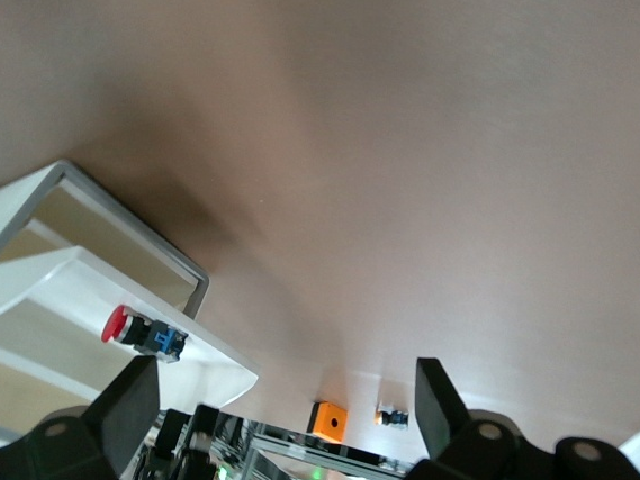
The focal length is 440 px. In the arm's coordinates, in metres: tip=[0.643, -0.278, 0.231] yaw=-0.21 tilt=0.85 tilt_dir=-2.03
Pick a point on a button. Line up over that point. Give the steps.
Button: at (136, 329)
Where the gripper would land: (385, 47)
Error right in the picture ≈ -0.201 m
Error up in the picture ≈ -0.245 m
Picture right, in the arm's axes = (cos(yaw), sin(yaw)) = (cos(-0.21), sin(-0.21)) = (0.978, -0.208)
Picture up, in the arm's axes = (-sin(yaw), cos(yaw)) = (0.208, 0.978)
Move = error right * picture right + error up * picture up = -0.201 * (0.978, -0.208) + (-0.245) * (0.208, 0.978) = (-0.248, -0.198) m
New position = tip + move = (0.643, -0.278) + (-0.248, -0.198) = (0.395, -0.476) m
Distance to move = sqrt((-0.248)^2 + (-0.198)^2) = 0.317 m
Lined up to begin with (within 0.02 m)? 0.317 >= 0.02, so no
